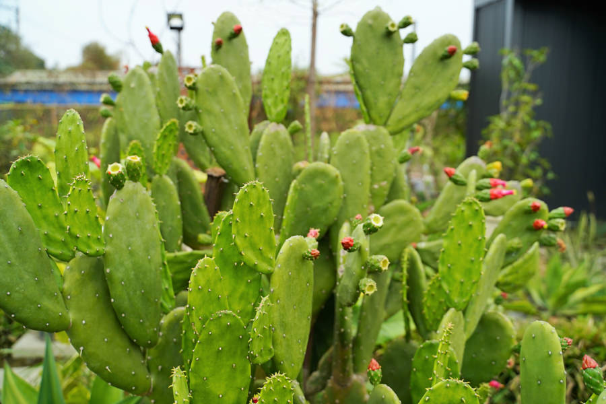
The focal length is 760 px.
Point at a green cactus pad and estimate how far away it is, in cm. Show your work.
Pixel: (134, 262)
Endpoints: (127, 181), (142, 345)
Size in pixels = √((142 - 127)² + (345 - 181)²) = 165 px
Physical size ≈ 24.0 cm
Distance = focal length × physical size / size in pixels = 760 × 24.0 / 165 = 110.5 cm
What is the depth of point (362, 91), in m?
1.29
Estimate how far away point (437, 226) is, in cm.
133.1
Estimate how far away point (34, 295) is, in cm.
106.1
